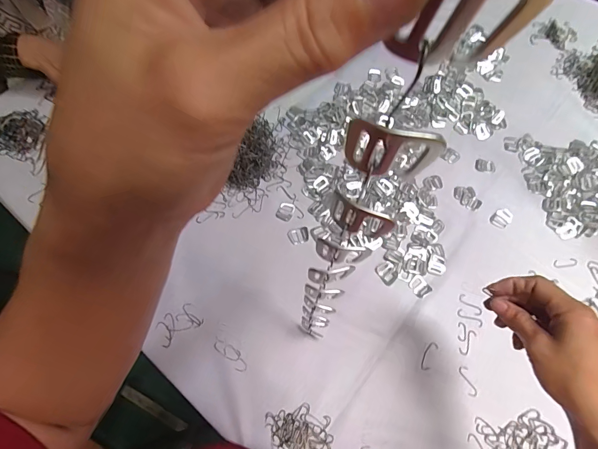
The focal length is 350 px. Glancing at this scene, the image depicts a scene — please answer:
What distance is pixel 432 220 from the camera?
1.928 ft

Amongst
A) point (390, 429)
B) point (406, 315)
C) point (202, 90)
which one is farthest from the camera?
point (406, 315)

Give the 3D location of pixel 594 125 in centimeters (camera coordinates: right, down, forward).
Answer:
(58.4, -19.6, 69.7)

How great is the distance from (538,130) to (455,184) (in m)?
0.23

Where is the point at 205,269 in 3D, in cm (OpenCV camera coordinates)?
(-14.7, 7.1, 55.1)

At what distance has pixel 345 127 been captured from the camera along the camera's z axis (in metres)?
0.67

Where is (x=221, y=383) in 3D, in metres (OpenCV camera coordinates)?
(-0.105, 0.216, 0.477)

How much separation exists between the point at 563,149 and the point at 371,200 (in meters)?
0.40

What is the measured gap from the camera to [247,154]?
578 mm

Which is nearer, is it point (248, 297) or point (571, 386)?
point (571, 386)

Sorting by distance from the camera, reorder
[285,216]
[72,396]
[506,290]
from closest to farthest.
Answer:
1. [72,396]
2. [506,290]
3. [285,216]

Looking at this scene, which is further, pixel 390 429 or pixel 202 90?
pixel 390 429

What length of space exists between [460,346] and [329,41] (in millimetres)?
530

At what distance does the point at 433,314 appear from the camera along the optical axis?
0.52 metres

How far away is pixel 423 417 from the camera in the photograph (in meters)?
0.46

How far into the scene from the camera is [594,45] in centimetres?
80.1

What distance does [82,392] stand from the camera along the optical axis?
0.655 ft

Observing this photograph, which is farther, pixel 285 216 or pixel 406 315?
pixel 285 216

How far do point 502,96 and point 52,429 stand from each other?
0.85m

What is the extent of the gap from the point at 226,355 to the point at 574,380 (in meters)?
0.39

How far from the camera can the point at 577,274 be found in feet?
1.84

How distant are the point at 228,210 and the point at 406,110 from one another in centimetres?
40.1

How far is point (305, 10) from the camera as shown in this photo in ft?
0.24
